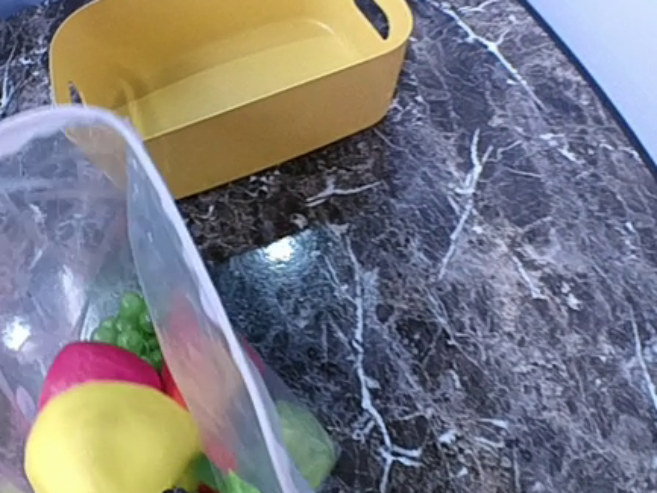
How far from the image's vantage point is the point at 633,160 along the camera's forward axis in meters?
0.492

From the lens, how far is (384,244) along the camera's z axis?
0.452 metres

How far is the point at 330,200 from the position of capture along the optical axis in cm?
47.1

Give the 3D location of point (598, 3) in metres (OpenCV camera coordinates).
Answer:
(0.317, -0.274, 0.501)

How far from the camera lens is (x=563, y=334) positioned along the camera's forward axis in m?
0.415

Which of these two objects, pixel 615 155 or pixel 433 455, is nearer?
pixel 433 455

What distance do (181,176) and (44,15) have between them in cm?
42.4

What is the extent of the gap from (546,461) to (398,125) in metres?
0.339

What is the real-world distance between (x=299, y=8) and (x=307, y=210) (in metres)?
0.250

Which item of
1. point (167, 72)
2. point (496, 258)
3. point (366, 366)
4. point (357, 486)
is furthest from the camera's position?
point (167, 72)

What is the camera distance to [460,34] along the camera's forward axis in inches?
22.26

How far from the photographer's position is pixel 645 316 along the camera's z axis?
1.379 ft

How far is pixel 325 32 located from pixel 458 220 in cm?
26.6

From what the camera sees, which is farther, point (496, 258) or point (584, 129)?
point (584, 129)

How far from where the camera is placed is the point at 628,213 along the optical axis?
0.465 meters

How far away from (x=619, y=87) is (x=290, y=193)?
403 mm

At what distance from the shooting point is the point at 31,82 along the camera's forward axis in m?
0.550

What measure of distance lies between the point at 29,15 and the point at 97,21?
0.917 feet

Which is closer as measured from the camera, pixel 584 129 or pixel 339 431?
pixel 339 431

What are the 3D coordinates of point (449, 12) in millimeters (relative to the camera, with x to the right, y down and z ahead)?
(153, -283, 583)

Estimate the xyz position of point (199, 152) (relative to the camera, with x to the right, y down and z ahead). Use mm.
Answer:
(-102, -75, 401)

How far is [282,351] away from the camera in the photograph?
0.412 metres

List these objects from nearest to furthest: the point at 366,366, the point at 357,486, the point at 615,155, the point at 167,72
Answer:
the point at 357,486 < the point at 366,366 < the point at 615,155 < the point at 167,72
